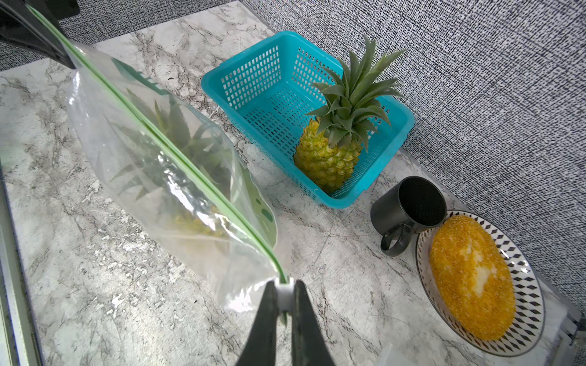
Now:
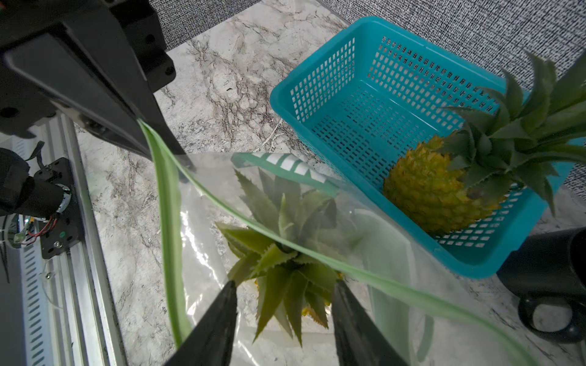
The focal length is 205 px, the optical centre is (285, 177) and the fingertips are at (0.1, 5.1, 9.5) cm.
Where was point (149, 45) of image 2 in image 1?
[70, 8]
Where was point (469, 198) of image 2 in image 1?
[331, 148]
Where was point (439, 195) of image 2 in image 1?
[318, 151]
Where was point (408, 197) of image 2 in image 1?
[303, 158]
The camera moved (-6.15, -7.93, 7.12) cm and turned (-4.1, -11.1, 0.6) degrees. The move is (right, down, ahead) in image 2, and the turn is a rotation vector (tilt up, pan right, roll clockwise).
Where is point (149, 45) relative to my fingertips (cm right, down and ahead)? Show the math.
Same point in image 1: (70, 8)
Lens distortion: small, but non-square pixels can throw off triangulation
Depth ≈ 13.7 cm
Right of the camera ≈ -9.1 cm
Down from the camera ≈ -8.2 cm
From the fingertips = (right, down, depth) − fingertips = (-9.1, -8.2, 13.7) − (0.1, 5.1, 9.5) = (-9.2, -13.3, 4.2) cm
If I closed now, would that point be between the fingertips? no
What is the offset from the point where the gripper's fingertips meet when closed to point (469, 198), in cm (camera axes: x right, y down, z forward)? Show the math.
Same point in image 1: (331, 148)
Lens distortion: small
Without the rotation = (331, 148) rotated by (4.1, 11.1, -0.6) degrees = (376, 130)
Parallax in x = 376 − 469 = -93 px
Pixels from centre = 376 − 285 = 91 px
Depth = (focal length × move right − pixels from centre × move ahead) ÷ parallax = (205 × (-6.15) − 91 × 7.12) ÷ (-93) = (-1260.75 − 647.92) ÷ (-93) = -1908.67 ÷ (-93) = 20.5 cm
Right of the camera ≈ 18.5 cm
Down from the camera ≈ 1.9 cm
From the fingertips = (right, down, depth) − fingertips = (18.5, 1.9, 20.5) − (0.1, 5.1, 9.5) = (18.4, -3.2, 11.0) cm
If I closed now, would that point be between the fingertips? no
